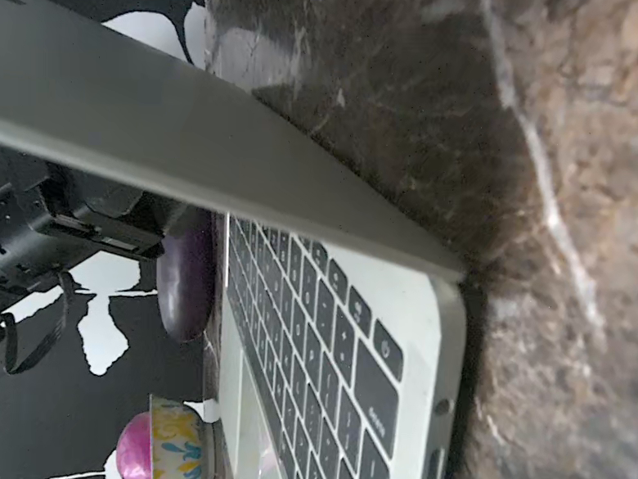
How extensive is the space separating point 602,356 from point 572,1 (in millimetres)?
49

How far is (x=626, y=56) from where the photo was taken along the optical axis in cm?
6.7

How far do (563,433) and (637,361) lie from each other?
0.064 ft

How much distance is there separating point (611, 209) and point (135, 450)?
556mm

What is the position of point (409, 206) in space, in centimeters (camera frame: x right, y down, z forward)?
(2.3, -0.7, 13.2)

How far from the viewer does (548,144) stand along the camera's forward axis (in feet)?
0.27

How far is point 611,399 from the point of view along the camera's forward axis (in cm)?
6.8

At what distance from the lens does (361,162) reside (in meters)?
0.17

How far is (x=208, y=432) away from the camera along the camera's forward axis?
1.862ft

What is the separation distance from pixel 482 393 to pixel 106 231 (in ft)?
0.94

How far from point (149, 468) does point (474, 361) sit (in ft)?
1.66

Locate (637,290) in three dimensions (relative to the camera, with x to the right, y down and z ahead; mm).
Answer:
(41, 6, 64)

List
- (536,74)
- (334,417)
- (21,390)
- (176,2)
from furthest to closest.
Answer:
(21,390), (176,2), (334,417), (536,74)

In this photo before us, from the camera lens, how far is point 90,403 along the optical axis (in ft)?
2.35

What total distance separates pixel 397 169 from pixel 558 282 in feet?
0.22

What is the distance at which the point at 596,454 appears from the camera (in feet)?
0.23

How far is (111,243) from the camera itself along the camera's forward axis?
360mm

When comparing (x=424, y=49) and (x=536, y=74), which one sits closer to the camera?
(x=536, y=74)

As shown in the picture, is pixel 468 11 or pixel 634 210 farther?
pixel 468 11

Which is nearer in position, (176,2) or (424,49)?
(424,49)

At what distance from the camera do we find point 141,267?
0.69 meters

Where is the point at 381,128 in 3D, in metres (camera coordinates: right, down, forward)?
(0.018, -0.027, 0.149)

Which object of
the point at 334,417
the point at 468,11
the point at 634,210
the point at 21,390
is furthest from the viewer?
the point at 21,390
